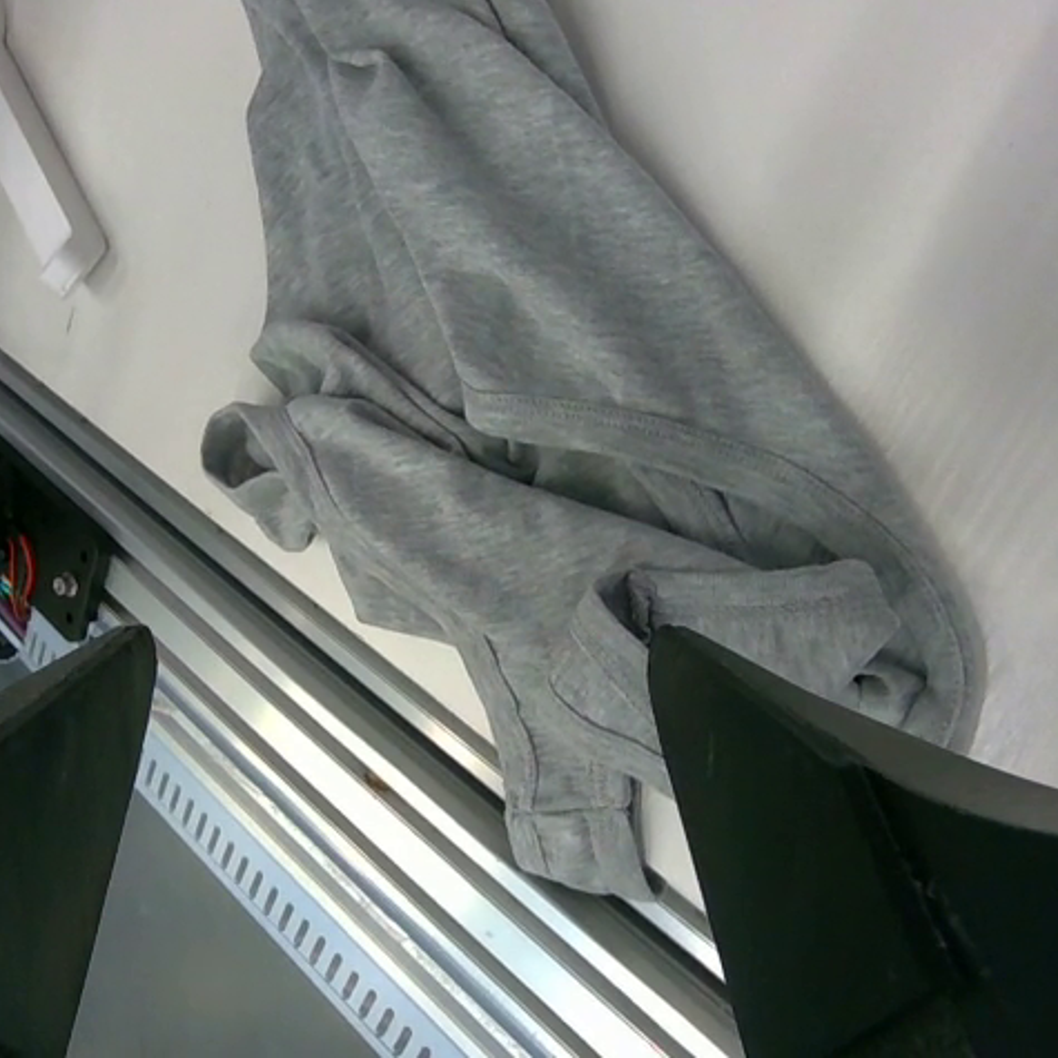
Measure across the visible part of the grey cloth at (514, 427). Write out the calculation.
Real span ≈ 16.0 cm
Opposite edges: (335, 558), (731, 270)
Span in pixels = √((731 − 335)² + (558 − 270)²) = 490 px
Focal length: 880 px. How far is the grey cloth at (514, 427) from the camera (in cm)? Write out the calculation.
Depth = focal length × real span ÷ span in pixels = 880 × 16.0 ÷ 490 = 28.7 cm
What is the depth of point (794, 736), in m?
0.095
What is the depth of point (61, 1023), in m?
0.110
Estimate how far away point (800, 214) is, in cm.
24.8
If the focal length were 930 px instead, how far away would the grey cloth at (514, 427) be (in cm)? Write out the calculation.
Depth = focal length × real span ÷ span in pixels = 930 × 16.0 ÷ 490 = 30.4 cm
